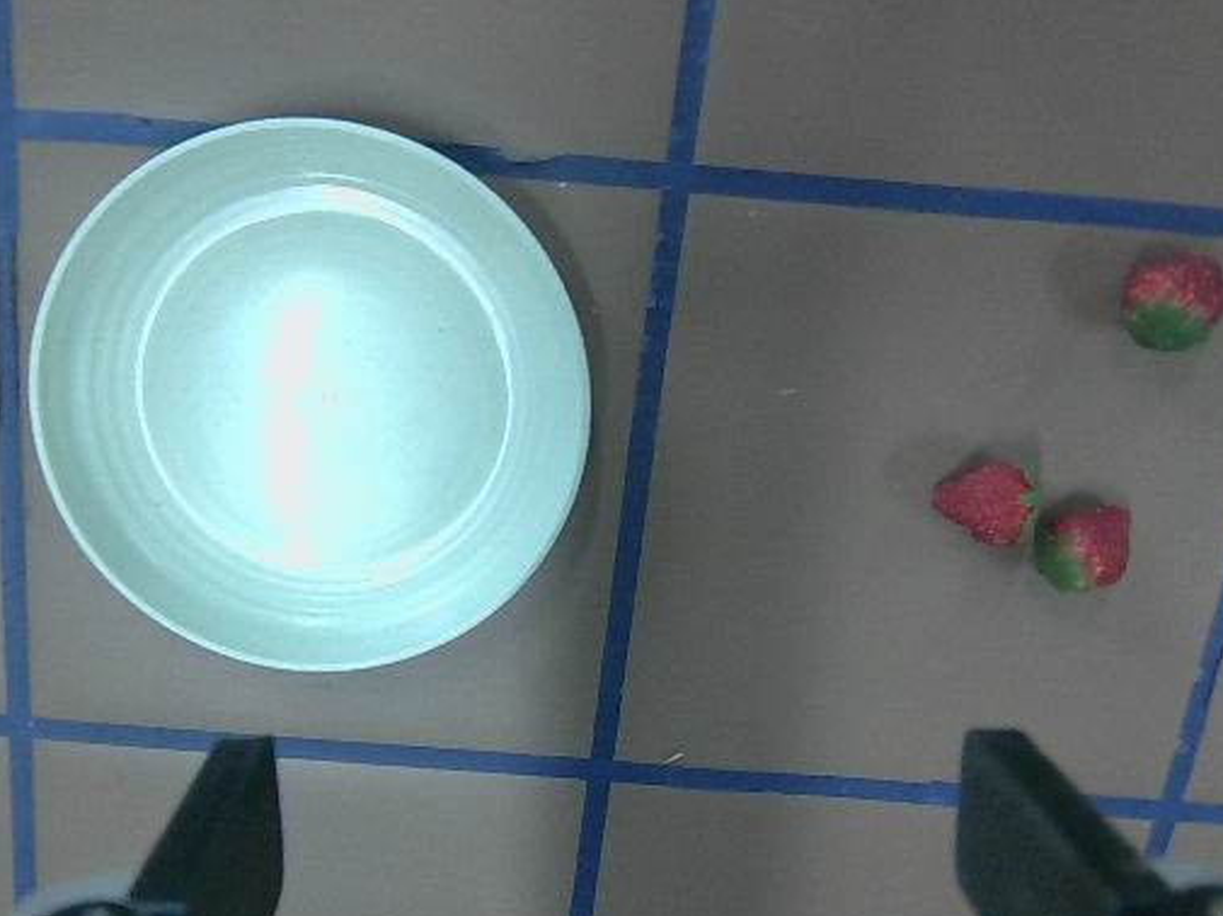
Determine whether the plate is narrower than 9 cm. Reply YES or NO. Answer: NO
